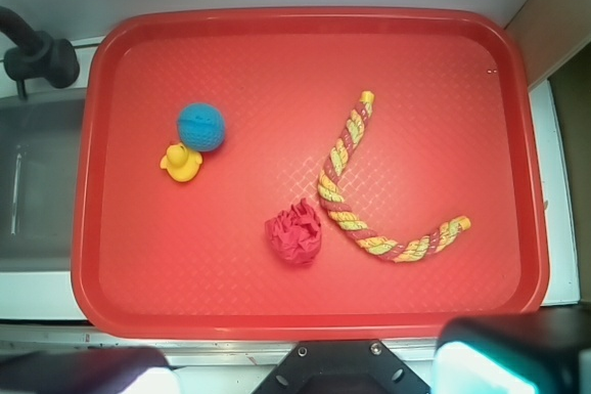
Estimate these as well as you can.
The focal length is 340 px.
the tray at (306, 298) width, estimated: 39.3cm
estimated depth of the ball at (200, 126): 26.5cm
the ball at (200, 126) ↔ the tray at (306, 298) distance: 16.2cm
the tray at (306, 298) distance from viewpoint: 27.8cm
